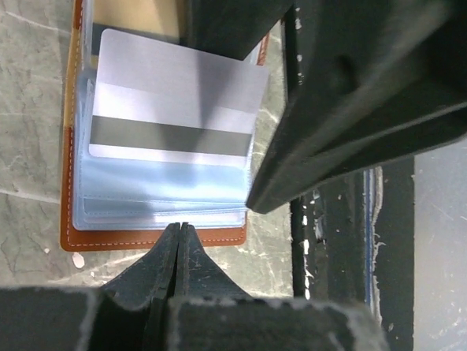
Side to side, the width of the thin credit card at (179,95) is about 5.3 centimetres.
